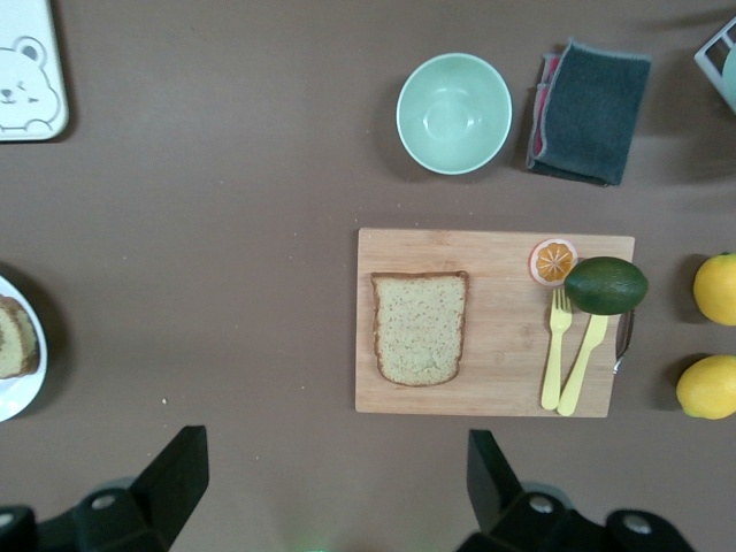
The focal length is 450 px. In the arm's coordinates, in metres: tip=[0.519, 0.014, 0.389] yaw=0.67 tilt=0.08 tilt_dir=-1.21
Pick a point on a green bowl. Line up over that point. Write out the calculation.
Green bowl: at (453, 109)
Spot straight below the gripper: (365, 267)
Offset right in the picture ≈ 0.101 m
Offset up in the picture ≈ 0.179 m
Picture right, in the arm's axes = (cos(yaw), sin(yaw)) = (cos(0.67), sin(0.67)) = (0.784, 0.621)
Picture up, in the arm's axes = (-sin(yaw), cos(yaw)) = (-0.621, 0.784)
Move = offset right × picture right + offset up × picture up = 0.101 × (0.784, 0.621) + 0.179 × (-0.621, 0.784) = (-0.032, 0.203) m
Target = tip + move = (0.519, 0.014) + (-0.032, 0.203) = (0.487, 0.217) m
Distance to move = √((-0.032)² + 0.203²) = 0.206 m
Lined up before moving (within 0.02 m)? 0.206 ≥ 0.02, so no
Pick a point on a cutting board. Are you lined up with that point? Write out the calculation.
Cutting board: at (497, 382)
Spot straight below the gripper: (365, 267)
Offset right in the picture ≈ 0.165 m
Offset up in the picture ≈ -0.151 m
Picture right, in the arm's axes = (cos(yaw), sin(yaw)) = (cos(0.67), sin(0.67)) = (0.784, 0.621)
Picture up, in the arm's axes = (-sin(yaw), cos(yaw)) = (-0.621, 0.784)
Move = offset right × picture right + offset up × picture up = 0.165 × (0.784, 0.621) + (-0.151) × (-0.621, 0.784) = (0.223, -0.016) m
Target = tip + move = (0.519, 0.014) + (0.223, -0.016) = (0.742, -0.002) m
Distance to move = √(0.223² + (-0.016)²) = 0.224 m
Lined up (within 0.02 m)? 0.224 ≥ 0.02, so no
